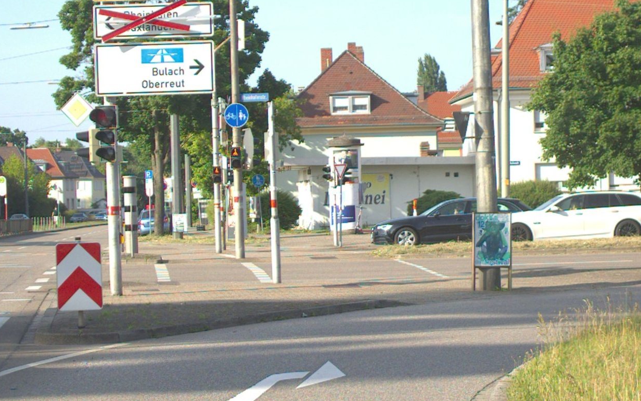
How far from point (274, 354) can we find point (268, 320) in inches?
177

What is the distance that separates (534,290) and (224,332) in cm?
866

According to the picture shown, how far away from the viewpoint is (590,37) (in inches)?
2826

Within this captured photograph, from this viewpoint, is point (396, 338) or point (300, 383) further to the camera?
point (396, 338)

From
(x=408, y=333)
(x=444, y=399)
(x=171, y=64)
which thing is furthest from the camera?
(x=171, y=64)

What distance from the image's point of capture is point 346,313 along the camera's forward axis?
2375 centimetres

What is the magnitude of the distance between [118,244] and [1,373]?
4.13m

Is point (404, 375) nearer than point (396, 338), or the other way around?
point (404, 375)

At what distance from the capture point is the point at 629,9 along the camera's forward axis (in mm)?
72006

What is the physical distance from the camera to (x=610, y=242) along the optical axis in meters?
41.9

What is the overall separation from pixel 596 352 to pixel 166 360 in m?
4.73

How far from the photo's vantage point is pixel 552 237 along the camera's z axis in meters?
44.1

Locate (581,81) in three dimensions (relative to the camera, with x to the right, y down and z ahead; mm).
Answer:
(10576, -4760, 71677)

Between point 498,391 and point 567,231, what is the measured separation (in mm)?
32580

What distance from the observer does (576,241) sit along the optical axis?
138 feet

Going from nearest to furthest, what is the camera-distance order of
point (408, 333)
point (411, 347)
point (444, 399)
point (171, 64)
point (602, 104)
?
point (444, 399) → point (411, 347) → point (408, 333) → point (171, 64) → point (602, 104)

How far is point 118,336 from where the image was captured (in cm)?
1968

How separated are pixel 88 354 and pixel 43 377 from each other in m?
2.26

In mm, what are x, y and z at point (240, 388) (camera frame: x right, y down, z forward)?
(-678, 1585, 15014)

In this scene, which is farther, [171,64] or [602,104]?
[602,104]

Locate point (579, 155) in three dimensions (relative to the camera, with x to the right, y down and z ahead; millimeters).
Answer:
(10517, -1818, 71789)

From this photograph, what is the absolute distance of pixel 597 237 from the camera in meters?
43.5

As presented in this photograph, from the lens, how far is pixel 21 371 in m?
16.4
